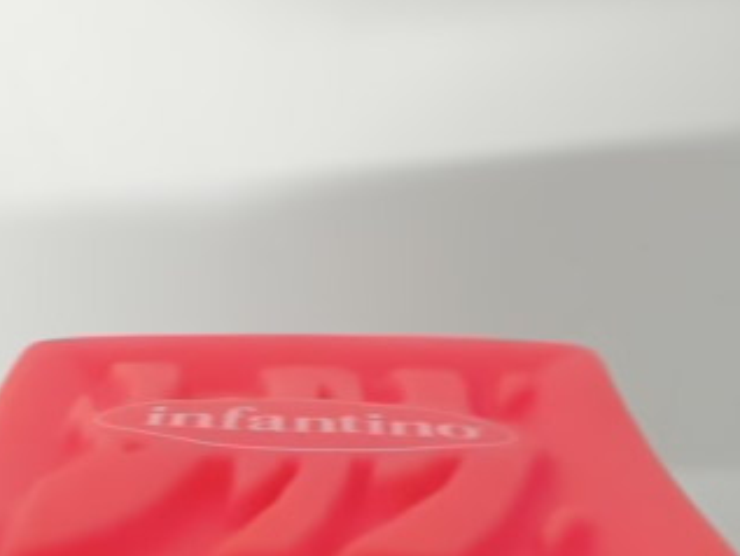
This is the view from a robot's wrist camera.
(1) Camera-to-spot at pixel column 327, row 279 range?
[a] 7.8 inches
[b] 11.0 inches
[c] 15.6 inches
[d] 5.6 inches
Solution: a
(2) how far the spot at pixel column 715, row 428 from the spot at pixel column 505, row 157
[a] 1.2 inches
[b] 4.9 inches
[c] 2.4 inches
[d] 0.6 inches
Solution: c
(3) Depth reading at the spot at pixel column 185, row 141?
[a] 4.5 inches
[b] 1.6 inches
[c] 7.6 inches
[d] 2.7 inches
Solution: c
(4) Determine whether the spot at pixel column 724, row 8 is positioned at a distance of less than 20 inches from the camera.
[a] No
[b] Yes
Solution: b
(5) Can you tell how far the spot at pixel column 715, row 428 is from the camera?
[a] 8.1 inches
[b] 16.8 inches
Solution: a
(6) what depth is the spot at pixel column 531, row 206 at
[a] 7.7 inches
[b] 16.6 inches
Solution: a
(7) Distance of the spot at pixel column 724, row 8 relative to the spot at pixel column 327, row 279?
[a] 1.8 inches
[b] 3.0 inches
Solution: b
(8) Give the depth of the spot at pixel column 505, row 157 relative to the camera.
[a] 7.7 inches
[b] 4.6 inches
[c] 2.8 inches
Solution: a
